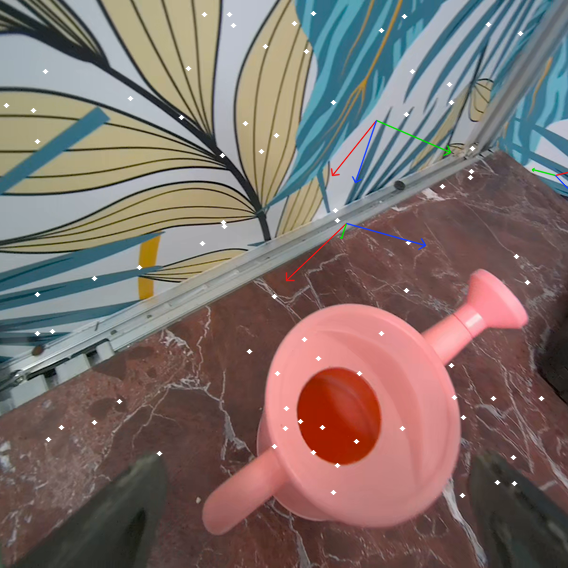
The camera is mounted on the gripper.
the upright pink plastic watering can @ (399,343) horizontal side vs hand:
right
